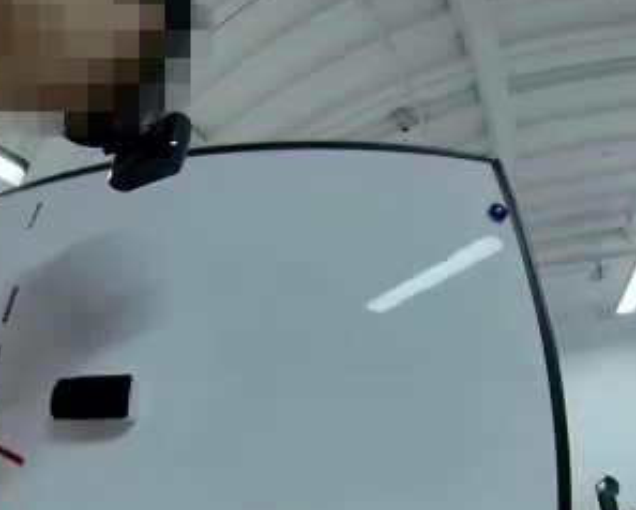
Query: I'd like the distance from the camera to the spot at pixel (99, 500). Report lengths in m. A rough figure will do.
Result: 0.24 metres
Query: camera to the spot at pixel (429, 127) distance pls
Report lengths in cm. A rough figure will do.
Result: 187 centimetres
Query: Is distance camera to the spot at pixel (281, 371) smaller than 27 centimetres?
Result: Nope
